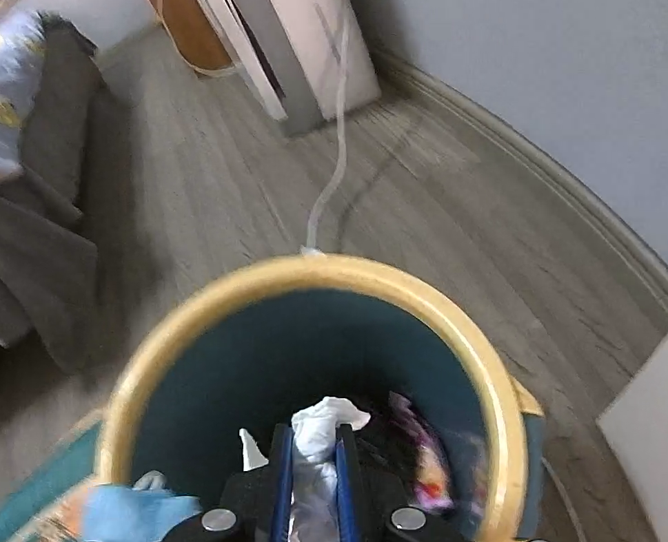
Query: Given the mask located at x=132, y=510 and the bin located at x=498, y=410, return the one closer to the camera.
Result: the mask
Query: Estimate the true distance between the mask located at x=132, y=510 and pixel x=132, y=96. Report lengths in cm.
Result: ~178.8cm
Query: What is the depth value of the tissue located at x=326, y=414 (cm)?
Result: ~11.9cm
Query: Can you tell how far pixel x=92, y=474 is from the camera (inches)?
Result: ~10.3in
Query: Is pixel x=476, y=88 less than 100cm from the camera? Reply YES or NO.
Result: YES
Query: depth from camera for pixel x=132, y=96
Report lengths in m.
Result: ~1.522m
